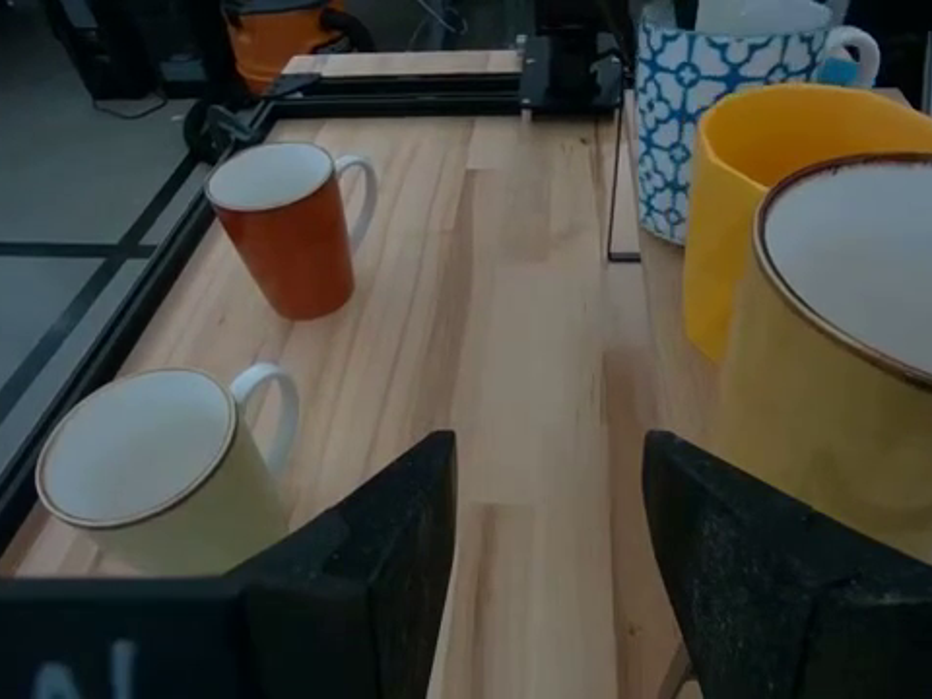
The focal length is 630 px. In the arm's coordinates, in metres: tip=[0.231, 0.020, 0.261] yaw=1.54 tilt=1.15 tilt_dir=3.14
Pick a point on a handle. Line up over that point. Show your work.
Handle: pixel (263, 371)
Spot straight below the gripper: below the picture
Gap right in the picture ≈ -0.161 m
Gap up in the picture ≈ 0.189 m
Picture right, in the arm's axes = (cos(yaw), sin(yaw)) = (cos(1.54), sin(1.54)) = (0.031, 1.000)
Picture up, in the arm's axes = (-sin(yaw), cos(yaw)) = (-1.000, 0.031)
Move = gap right * picture right + gap up * picture up = -0.161 * (0.031, 1.000) + 0.189 * (-1.000, 0.031) = (-0.194, -0.155) m
Target = tip + move = (0.231, 0.020) + (-0.194, -0.155) = (0.037, -0.135) m
Length of the move = sqrt((-0.194)^2 + (-0.155)^2) = 0.248 m
Lined up already (within 0.02 m)? 0.248 >= 0.02, so no
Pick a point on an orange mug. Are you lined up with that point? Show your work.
Orange mug: pixel (272, 191)
Spot straight below the gripper: below the picture
Gap right in the picture ≈ -0.190 m
Gap up in the picture ≈ 0.346 m
Picture right, in the arm's axes = (cos(yaw), sin(yaw)) = (cos(1.54), sin(1.54)) = (0.031, 1.000)
Picture up, in the arm's axes = (-sin(yaw), cos(yaw)) = (-1.000, 0.031)
Move = gap right * picture right + gap up * picture up = -0.190 * (0.031, 1.000) + 0.346 * (-1.000, 0.031) = (-0.352, -0.179) m
Target = tip + move = (0.231, 0.020) + (-0.352, -0.179) = (-0.121, -0.159) m
Length of the move = sqrt((-0.352)^2 + (-0.179)^2) = 0.395 m
Lined up (within 0.02 m)? 0.395 >= 0.02, so no
